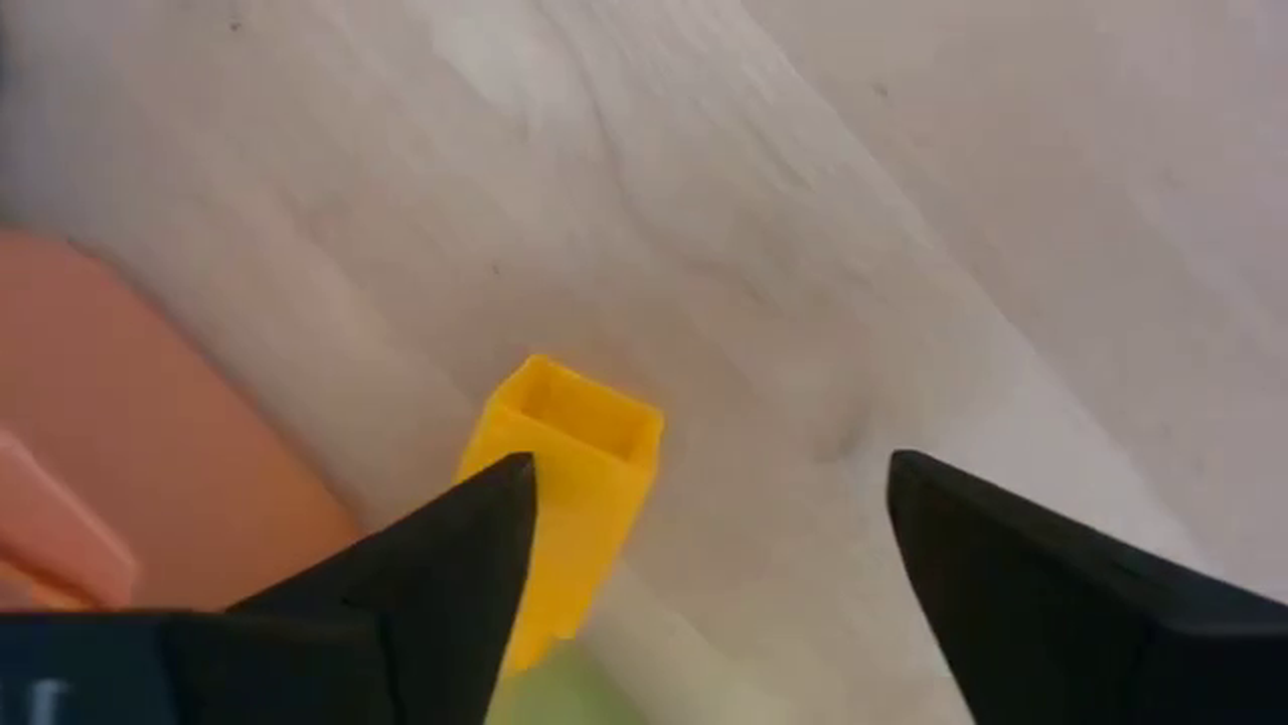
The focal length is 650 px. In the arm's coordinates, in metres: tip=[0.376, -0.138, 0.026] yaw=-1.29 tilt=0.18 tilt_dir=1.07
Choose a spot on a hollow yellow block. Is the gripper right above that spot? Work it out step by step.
Hollow yellow block: pixel (566, 494)
Where the gripper would land: (714, 424)
Offset right in the image ≈ -0.024 m
Offset up in the image ≈ -0.003 m
Image right, in the arm's axes = (cos(yaw), sin(yaw)) = (cos(-1.29), sin(-1.29)) = (0.277, -0.961)
Image up, in the arm's axes = (-sin(yaw), cos(yaw)) = (0.961, 0.277)
Move = offset right × image right + offset up × image up = -0.024 × (0.277, -0.961) + (-0.003) × (0.961, 0.277) = (-0.010, 0.022) m
Goal = tip + move = (0.376, -0.138) + (-0.010, 0.022) = (0.366, -0.116) m
Distance to move = √((-0.010)² + 0.022²) = 0.024 m
Lined up (within 0.02 m)? 0.024 ≥ 0.02, so no
